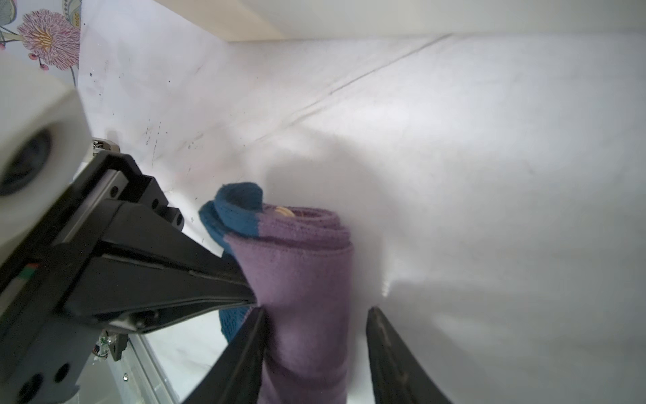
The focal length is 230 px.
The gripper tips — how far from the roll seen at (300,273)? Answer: 2.5 centimetres
